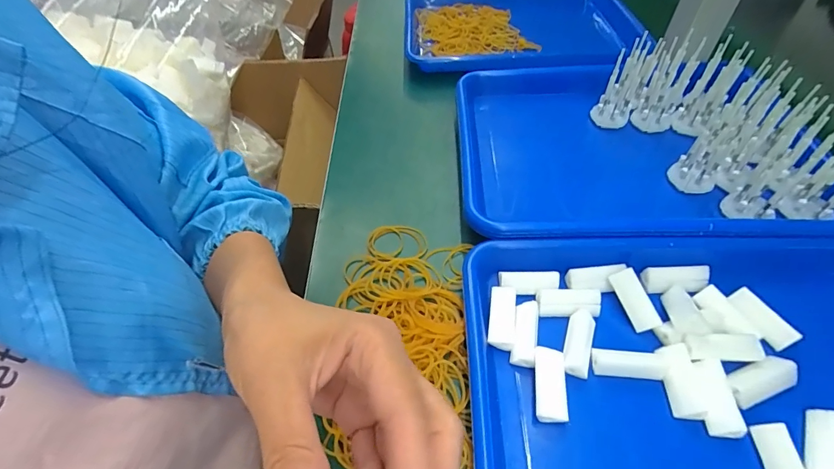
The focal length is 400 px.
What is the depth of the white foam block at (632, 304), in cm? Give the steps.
Opposite edges: (619, 271), (651, 329)
Real span: about 5.0 cm
Apparent span = sqrt((651 - 619)^2 + (329 - 271)^2) = 66 px
Depth = focal length * real span / apparent span = 400 * 5.0 / 66 = 30.3 cm
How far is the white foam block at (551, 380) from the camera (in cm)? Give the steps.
Opposite edges: (550, 348), (552, 423)
Real span: about 5.0 cm
Apparent span = sqrt((552 - 550)^2 + (423 - 348)^2) = 75 px
Depth = focal length * real span / apparent span = 400 * 5.0 / 75 = 26.7 cm
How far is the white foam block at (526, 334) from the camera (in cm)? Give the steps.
Opposite edges: (529, 300), (521, 366)
Real span: about 4.8 cm
Apparent span = sqrt((529 - 521)^2 + (366 - 300)^2) = 66 px
Depth = focal length * real span / apparent span = 400 * 4.8 / 66 = 29.1 cm
